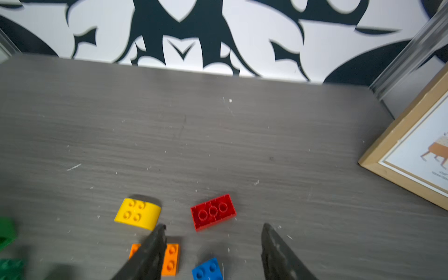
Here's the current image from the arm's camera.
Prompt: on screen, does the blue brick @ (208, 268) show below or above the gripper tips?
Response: below

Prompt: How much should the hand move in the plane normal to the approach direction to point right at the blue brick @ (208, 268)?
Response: left 1.0 centimetres / down 12.4 centimetres

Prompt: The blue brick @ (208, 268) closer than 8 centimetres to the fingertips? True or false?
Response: false

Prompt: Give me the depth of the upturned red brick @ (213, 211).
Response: approx. 23.1 centimetres

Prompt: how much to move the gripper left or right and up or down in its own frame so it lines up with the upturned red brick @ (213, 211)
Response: left 0.5 centimetres / down 10.2 centimetres

